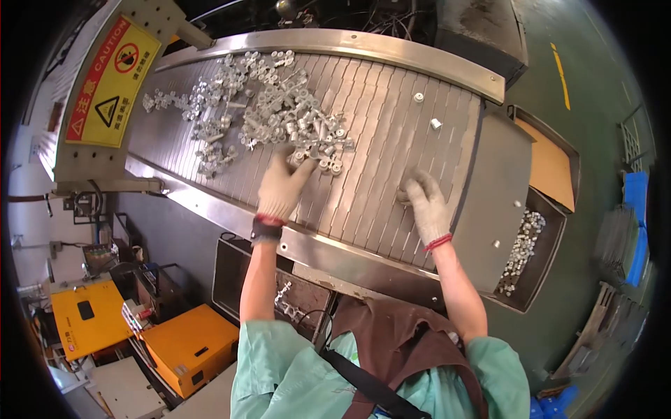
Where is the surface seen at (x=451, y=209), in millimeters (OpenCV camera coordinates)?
(283, -9, 477)

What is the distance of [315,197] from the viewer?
550mm

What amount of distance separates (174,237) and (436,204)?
109.81 inches

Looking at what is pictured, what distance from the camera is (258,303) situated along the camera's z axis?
344mm

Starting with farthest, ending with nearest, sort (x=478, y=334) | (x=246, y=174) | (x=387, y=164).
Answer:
(x=246, y=174), (x=387, y=164), (x=478, y=334)

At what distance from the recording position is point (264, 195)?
0.402 meters

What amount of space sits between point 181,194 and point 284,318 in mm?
687

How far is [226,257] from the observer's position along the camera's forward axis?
0.767 metres

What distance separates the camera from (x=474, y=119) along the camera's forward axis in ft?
1.428

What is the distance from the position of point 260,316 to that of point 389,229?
0.349 meters

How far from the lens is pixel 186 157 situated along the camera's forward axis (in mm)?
658

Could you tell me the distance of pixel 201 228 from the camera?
1.945 meters

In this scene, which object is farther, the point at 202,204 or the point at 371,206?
the point at 202,204

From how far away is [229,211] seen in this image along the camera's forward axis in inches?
23.02

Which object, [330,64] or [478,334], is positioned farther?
[330,64]

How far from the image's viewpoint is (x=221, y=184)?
2.017ft

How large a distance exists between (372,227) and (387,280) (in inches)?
5.30

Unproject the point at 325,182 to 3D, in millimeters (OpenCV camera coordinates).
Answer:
(-28, -78, 541)

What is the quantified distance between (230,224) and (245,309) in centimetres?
32.3

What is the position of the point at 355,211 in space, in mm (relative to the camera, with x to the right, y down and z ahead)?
(45, -4, 523)

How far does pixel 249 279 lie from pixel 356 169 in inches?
13.74

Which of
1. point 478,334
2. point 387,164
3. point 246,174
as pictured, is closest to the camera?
point 478,334
